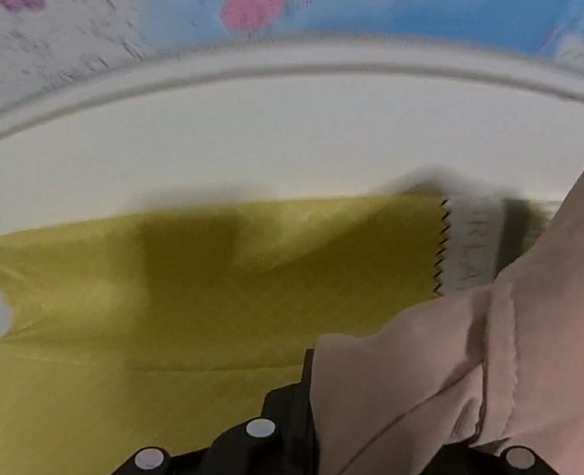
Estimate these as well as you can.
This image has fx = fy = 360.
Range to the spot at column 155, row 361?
Roughly 22.6 centimeters.
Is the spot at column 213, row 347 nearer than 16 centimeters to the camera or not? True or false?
False.
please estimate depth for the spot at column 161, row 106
Roughly 19.4 centimeters.
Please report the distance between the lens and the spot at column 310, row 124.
Roughly 20.8 centimeters.
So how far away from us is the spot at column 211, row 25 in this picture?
Roughly 15.9 centimeters.
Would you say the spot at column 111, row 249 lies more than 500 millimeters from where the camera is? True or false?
False.
